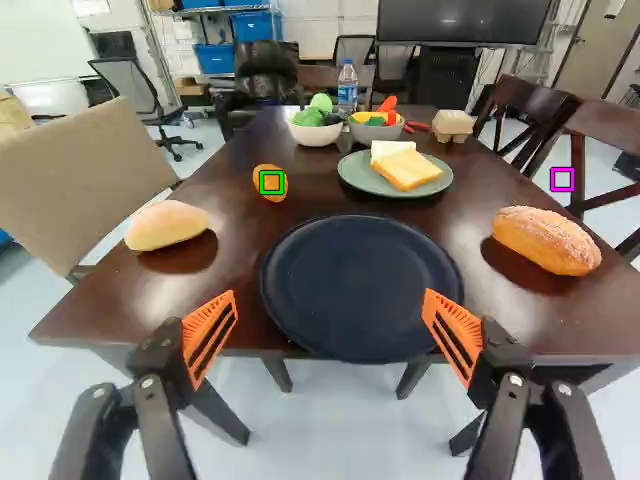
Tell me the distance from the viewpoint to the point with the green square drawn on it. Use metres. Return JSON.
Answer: {"estimate_m": 0.466}
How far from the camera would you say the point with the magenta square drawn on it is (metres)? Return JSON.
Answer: {"estimate_m": 1.918}
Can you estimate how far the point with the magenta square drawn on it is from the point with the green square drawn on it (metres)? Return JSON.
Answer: {"estimate_m": 2.526}
